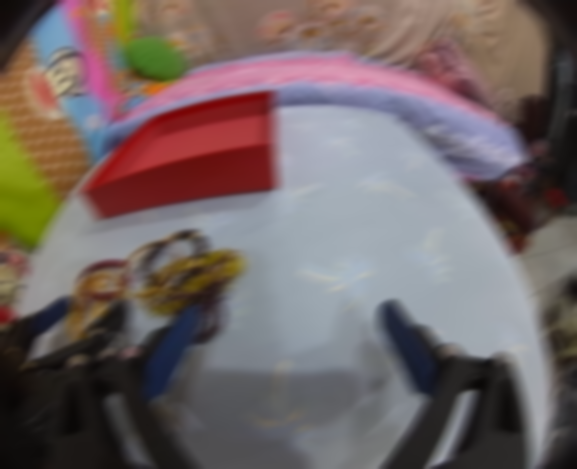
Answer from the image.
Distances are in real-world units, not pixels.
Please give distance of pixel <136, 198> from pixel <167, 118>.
Close to 24.0 cm.
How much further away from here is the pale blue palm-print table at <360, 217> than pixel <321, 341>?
It's 6.0 cm deeper.
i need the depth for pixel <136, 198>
19.9 cm or so.
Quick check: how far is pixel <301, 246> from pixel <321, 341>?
It's about 7.3 cm.
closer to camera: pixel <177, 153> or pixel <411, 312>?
Pixel <411, 312> is nearer the lens.
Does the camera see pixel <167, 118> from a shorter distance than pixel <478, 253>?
no
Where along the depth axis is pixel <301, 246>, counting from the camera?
It's roughly 17.0 cm from the lens.
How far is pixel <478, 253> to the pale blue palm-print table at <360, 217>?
They're about 12.2 cm apart.
